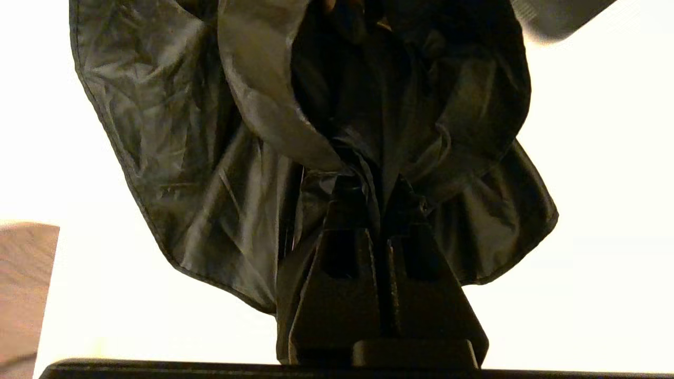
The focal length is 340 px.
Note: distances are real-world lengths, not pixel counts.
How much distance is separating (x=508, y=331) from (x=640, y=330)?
0.101 meters

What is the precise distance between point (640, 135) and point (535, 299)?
0.467ft

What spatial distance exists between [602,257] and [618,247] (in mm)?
15

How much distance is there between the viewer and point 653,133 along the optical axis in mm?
246

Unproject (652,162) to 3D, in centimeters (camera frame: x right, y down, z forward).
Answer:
(22.9, -2.1, 24.7)

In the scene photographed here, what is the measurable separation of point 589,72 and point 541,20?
5.8 centimetres

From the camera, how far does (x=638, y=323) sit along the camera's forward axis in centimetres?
24.6

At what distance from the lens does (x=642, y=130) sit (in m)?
0.246

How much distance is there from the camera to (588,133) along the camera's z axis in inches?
9.55

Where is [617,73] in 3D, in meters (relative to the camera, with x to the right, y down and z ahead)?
(0.201, -0.085, 0.244)

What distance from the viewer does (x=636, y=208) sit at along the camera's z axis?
0.246 metres

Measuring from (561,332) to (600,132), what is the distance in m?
0.147

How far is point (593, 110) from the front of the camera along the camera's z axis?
243 mm

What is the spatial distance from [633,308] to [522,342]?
0.088 meters

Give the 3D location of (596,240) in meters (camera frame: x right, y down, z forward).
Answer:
(0.186, 0.036, 0.244)

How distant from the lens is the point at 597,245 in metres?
0.244

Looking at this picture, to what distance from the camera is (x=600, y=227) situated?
0.244 meters

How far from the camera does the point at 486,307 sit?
0.777 ft
